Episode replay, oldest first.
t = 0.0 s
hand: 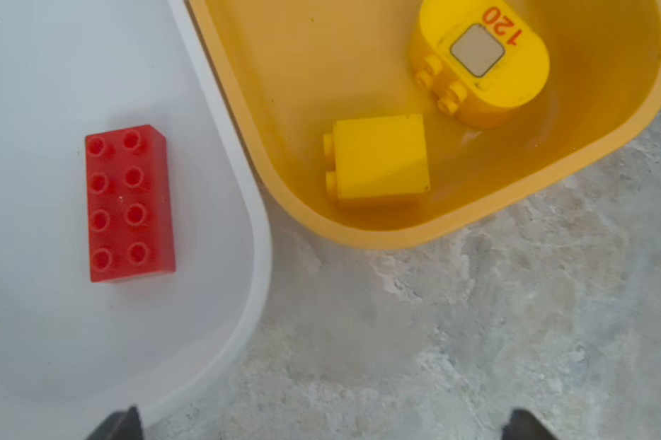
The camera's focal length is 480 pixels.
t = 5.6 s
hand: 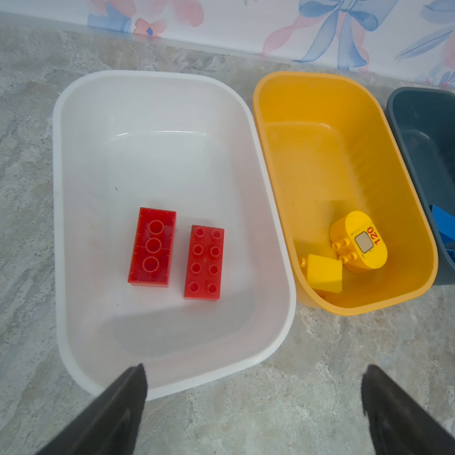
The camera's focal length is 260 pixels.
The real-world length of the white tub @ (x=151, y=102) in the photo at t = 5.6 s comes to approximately 24.6 cm.
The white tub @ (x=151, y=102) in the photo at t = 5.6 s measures 16.5 cm across.
